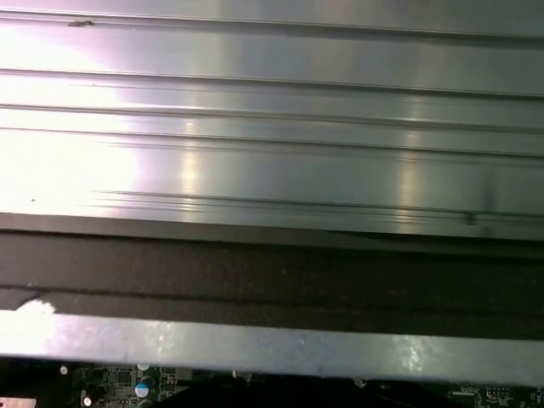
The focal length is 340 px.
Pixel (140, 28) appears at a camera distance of 22.7 centimetres.
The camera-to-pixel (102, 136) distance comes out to 23.4 centimetres.
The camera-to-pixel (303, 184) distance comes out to 23.5 centimetres.
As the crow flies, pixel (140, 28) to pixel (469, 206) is 25.7 centimetres.
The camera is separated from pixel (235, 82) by 22.6 centimetres.
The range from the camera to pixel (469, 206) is 23.1 centimetres.
